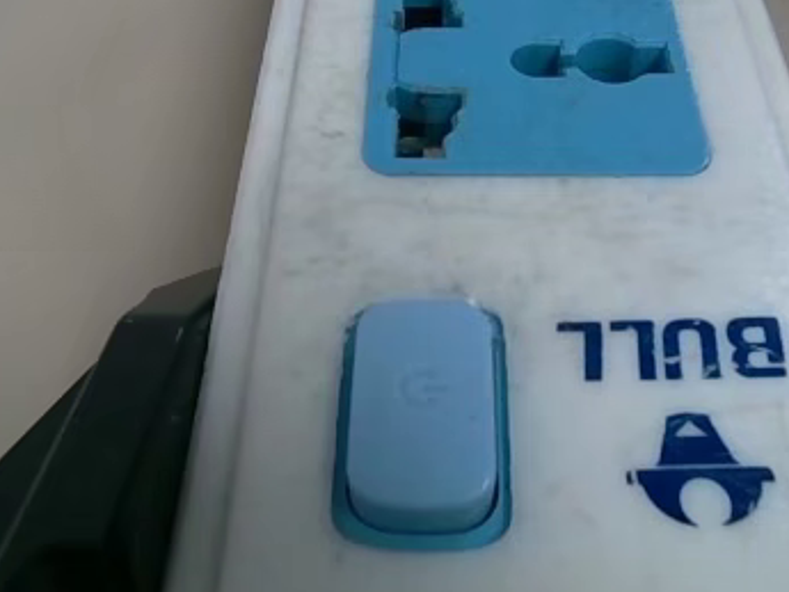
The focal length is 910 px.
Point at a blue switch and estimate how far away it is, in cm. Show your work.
Position in the image: (419, 421)
Edges: (421, 300), (421, 549)
Apparent size = 549 − 300 = 249 px
Real size ≈ 1.9 cm
Distance from the camera = focal length × real size ÷ apparent size = 910 × 1.9 ÷ 249 = 6.9 cm
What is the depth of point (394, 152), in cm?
8.4
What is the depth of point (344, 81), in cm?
9.0
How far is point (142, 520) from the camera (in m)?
0.062
